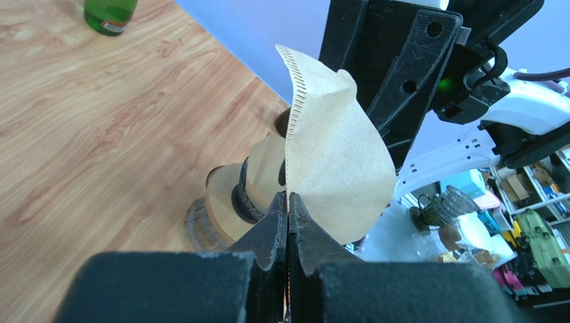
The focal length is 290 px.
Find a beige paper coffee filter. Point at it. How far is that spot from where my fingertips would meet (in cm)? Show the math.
Where the fingertips would meet: at (287, 198), depth ≈ 14.9 cm
Beige paper coffee filter: at (339, 165), depth ≈ 14.7 cm
Forward = object depth - fingertip depth = 14.7 - 14.9 = -0.2 cm
Right of the fingertips ≈ 2.6 cm
Down from the fingertips ≈ -1.7 cm
Total distance = sqrt(forward^2 + right^2 + down^2) = sqrt((-0.2)^2 + 2.6^2 + (-1.7)^2) = 3.1 cm
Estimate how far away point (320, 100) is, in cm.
14.1
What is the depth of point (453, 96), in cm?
27.1
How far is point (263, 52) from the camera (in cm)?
76.2
